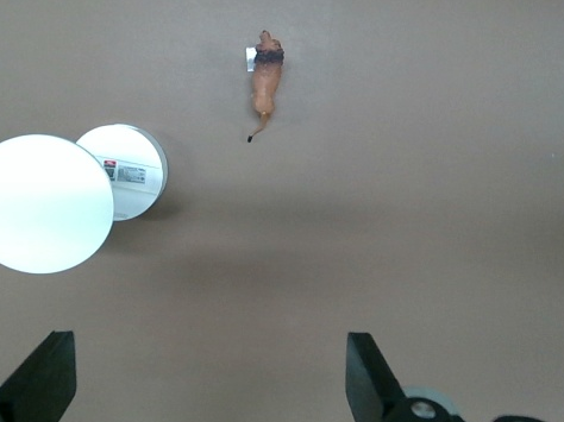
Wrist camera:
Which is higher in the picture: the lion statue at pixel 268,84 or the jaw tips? The lion statue at pixel 268,84 is higher in the picture.
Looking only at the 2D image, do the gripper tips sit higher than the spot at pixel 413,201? No.
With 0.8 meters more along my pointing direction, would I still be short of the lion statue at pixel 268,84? no
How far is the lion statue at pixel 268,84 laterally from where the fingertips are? I'd say 0.040 meters right.
